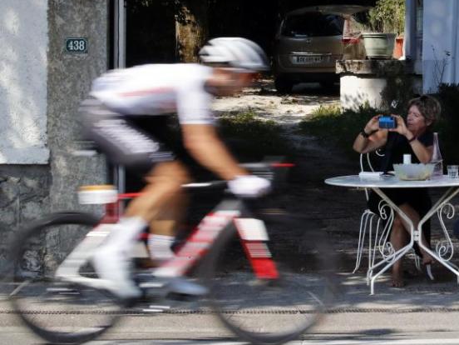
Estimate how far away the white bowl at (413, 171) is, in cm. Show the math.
Edge pixels: (393, 171), (433, 171)
True size ≈ 29.2 cm
Apparent size = 433 - 393 = 40 px
Focal length ≈ 2380 px
Distance from the camera = focal length × true size / apparent size = 2380 × 29.2 / 40 = 1737.4 cm
